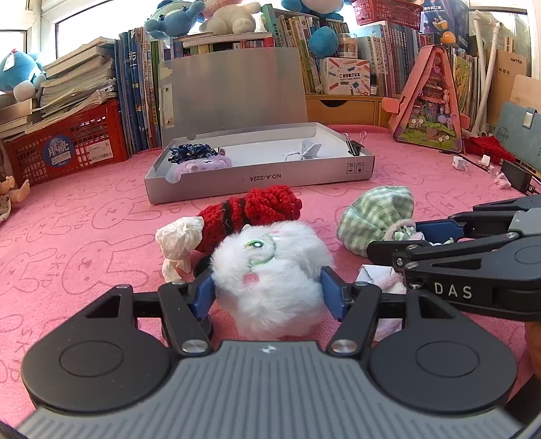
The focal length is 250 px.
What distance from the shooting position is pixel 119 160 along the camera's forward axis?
490mm

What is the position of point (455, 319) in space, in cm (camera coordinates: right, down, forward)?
(6.0, 3.5, 6.0)

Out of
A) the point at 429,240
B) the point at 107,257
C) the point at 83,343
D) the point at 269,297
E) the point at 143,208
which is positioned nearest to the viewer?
the point at 83,343

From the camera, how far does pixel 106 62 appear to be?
394 millimetres

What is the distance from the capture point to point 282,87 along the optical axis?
1.670 feet

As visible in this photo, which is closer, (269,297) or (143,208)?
(269,297)

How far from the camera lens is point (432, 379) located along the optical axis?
4.0 cm

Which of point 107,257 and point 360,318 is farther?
point 107,257

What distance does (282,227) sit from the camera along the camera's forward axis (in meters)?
0.159

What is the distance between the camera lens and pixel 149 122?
19.61 inches

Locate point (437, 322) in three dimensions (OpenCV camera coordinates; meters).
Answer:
(0.052, 0.035, 0.061)

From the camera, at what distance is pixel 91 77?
38.3cm

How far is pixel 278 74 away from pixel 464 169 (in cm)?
43.3

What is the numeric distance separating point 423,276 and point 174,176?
27.7 centimetres

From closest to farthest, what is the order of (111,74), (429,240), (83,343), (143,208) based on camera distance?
1. (83,343)
2. (429,240)
3. (143,208)
4. (111,74)

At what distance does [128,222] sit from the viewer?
26.4 centimetres

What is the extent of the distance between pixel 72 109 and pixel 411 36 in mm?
882

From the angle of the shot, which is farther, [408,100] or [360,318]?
[408,100]

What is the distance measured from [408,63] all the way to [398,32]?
10.3 centimetres

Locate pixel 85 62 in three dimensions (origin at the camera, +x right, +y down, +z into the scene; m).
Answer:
(-0.400, -0.325, 0.362)

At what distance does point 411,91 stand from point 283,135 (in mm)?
314

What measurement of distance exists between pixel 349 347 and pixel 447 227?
151 mm

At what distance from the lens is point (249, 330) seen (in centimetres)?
12.0
